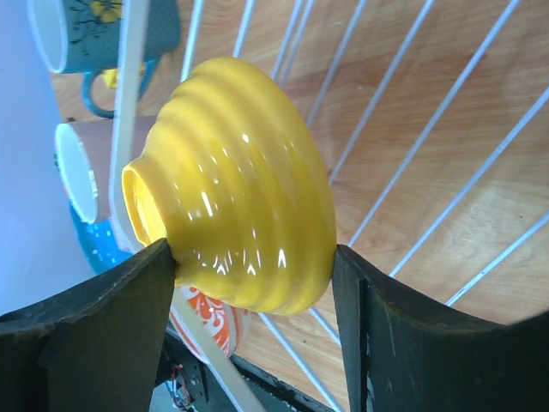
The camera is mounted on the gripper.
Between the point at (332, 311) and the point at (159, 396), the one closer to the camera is the point at (332, 311).
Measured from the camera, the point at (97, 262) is 49 cm away.
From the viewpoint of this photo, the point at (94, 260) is 49 cm away.
